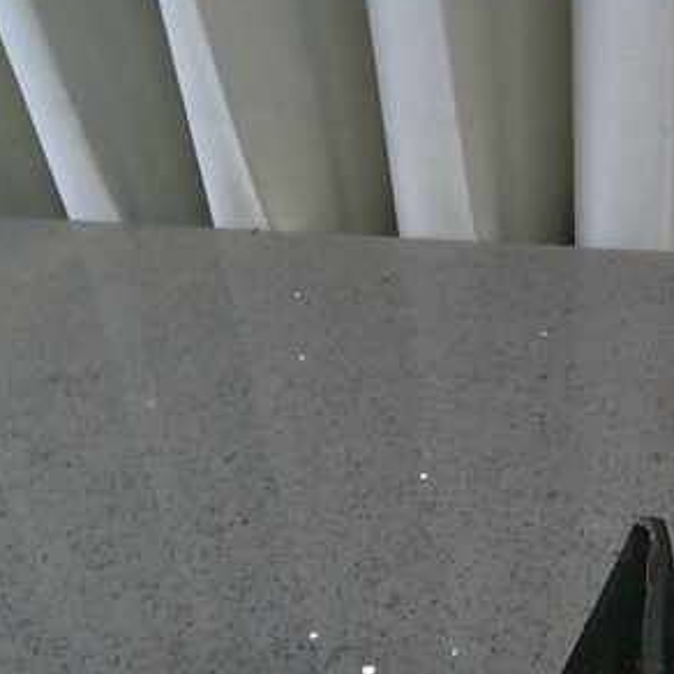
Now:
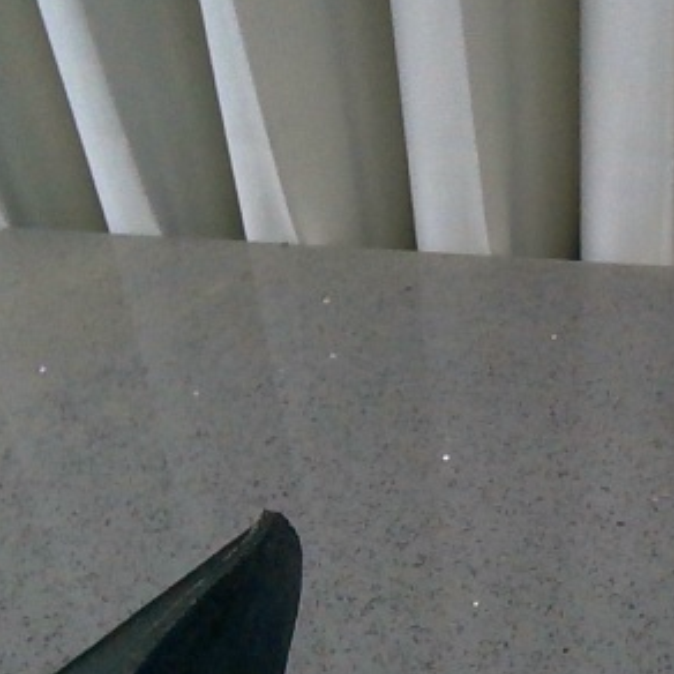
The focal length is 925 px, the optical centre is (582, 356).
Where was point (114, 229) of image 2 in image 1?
[70, 214]
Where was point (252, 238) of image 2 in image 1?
[219, 223]
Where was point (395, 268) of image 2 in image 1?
[373, 257]
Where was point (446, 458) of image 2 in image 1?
[424, 476]
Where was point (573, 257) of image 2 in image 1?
[566, 240]
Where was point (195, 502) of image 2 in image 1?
[143, 531]
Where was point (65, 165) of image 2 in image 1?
[17, 146]
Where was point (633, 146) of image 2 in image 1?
[630, 123]
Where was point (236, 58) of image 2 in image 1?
[192, 29]
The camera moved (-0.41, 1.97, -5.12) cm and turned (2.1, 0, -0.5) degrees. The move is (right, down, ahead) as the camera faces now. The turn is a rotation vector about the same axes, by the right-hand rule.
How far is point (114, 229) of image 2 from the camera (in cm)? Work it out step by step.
Same point in image 1: (70, 214)
Lens distortion: small
With the camera's turn undone = (70, 214) rotated by (-2.1, 0, 0.5) degrees = (74, 244)
Disparity in x = 74 - 114 = -40 px
Pixels from centre = 74 - 582 = -508 px
Depth = (focal length * move right - pixels from centre * move ahead) / disparity = (925 * (-0.41) - (-508) * (-5.12)) / (-40) = (-379.25 - 2600.96) / (-40) = -2980.21 / (-40) = 74.5 cm
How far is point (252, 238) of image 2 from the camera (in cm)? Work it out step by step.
Same point in image 1: (219, 223)
Lens distortion: small
With the camera's turn undone = (219, 223) rotated by (-2.1, 0, 0.5) degrees = (222, 254)
Disparity in x = 222 - 252 = -30 px
Pixels from centre = 222 - 582 = -360 px
Depth = (focal length * move right - pixels from centre * move ahead) / disparity = (925 * (-0.41) - (-360) * (-5.12)) / (-30) = (-379.25 - 1843.2) / (-30) = -2222.45 / (-30) = 74.1 cm
